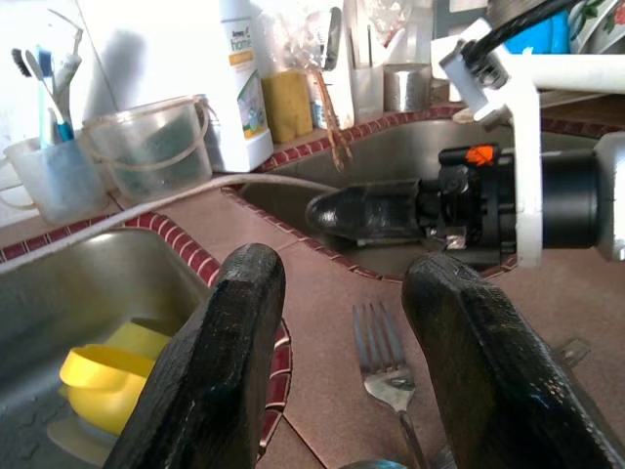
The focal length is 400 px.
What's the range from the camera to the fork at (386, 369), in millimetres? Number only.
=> 199
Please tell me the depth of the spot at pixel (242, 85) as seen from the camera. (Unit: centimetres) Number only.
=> 43.8
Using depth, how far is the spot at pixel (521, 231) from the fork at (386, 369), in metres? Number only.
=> 0.093
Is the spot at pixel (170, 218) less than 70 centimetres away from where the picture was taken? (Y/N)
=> Y.
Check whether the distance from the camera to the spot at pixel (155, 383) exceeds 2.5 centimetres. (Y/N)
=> Y.
